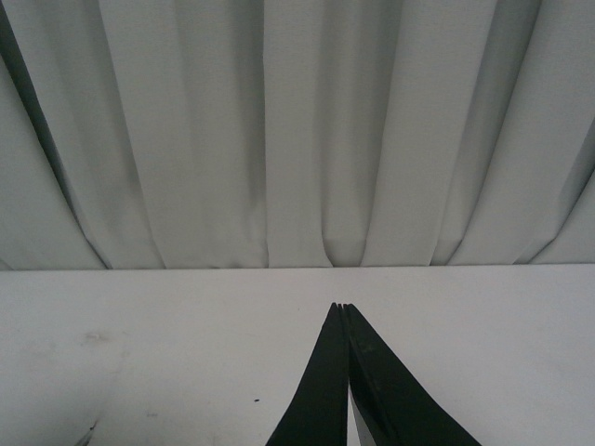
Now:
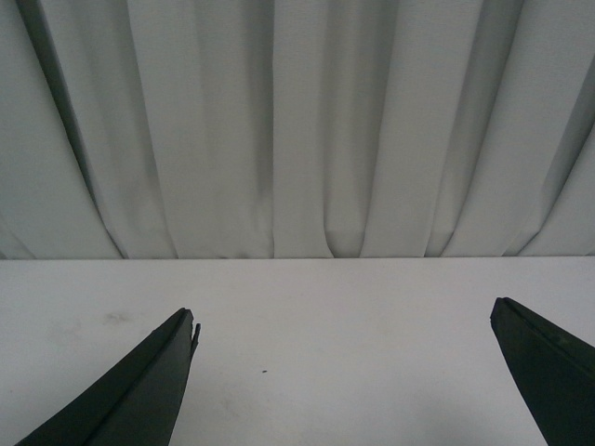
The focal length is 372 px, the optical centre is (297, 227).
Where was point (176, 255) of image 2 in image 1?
[163, 266]
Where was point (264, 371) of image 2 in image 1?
[256, 400]
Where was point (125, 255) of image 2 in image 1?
[109, 266]
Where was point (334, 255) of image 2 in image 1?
[333, 265]
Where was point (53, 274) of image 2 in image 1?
[29, 287]
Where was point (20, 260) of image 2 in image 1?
out of view
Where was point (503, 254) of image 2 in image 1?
[514, 262]
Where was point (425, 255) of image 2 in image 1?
[431, 263]
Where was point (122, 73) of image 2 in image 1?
[94, 69]
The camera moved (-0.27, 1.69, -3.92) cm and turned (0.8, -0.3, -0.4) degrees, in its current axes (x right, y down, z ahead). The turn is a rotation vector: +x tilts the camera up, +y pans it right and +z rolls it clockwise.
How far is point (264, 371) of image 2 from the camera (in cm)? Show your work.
Match in image 1: (256, 400)
Lens distortion: small
Without the rotation = (256, 400) rotated by (-0.8, 0.3, 0.4) degrees = (256, 406)
Disparity in y = 406 − 371 = 35 px
Pixels from centre = 406 − 227 = 179 px
Depth = (focal length × move down − pixels from centre × move ahead) / disparity = (372 × 1.69 − 179 × (-3.92)) / 35 = (628.68 − (-701.68)) / 35 = 1330.36 / 35 = 38.0 cm
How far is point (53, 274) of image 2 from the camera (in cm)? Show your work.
Match in image 1: (29, 287)
Lens distortion: small
Without the rotation = (29, 287) rotated by (-0.8, 0.3, 0.4) degrees = (31, 290)
Disparity in x = 31 − 53 = -22 px
Pixels from centre = 31 − 297 = -266 px
Depth = (focal length × move right − pixels from centre × move ahead) / disparity = (372 × (-0.27) − (-266) × (-3.92)) / (-22) = (-100.44 − 1042.72) / (-22) = -1143.16 / (-22) = 52.0 cm
